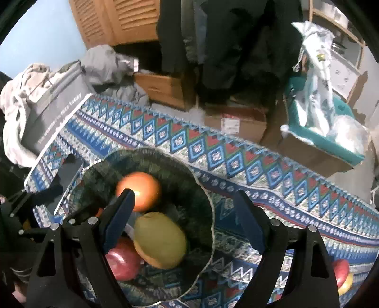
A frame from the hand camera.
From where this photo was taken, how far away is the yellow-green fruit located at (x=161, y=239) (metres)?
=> around 0.141 metres
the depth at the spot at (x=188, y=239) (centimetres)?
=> around 18.5 centimetres
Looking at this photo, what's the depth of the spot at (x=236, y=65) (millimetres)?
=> around 363 millimetres
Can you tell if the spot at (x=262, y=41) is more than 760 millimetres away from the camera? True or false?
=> false
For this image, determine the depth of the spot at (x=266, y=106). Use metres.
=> around 0.575 metres
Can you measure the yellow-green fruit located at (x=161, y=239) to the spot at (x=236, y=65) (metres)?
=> around 0.462 metres
